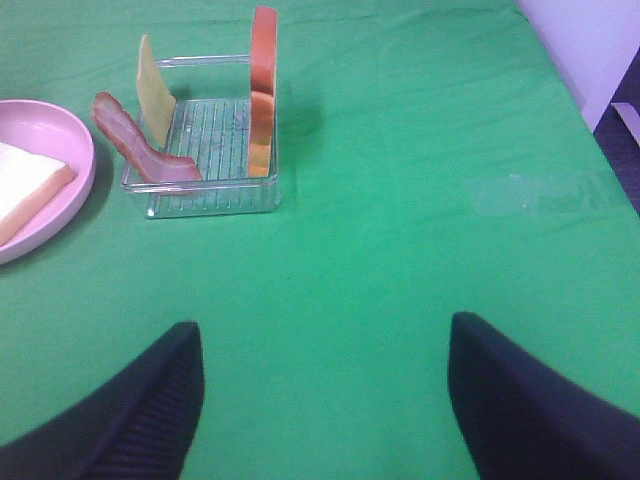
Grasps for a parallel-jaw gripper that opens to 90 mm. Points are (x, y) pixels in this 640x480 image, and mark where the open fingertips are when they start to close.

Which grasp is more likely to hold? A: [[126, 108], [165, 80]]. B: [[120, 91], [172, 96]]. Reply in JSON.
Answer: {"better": "B", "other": "slips"}

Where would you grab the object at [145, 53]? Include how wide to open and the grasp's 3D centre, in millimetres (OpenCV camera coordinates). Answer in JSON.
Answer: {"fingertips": [[127, 94], [168, 84]], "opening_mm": 41, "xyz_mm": [-171, -132, 501]}

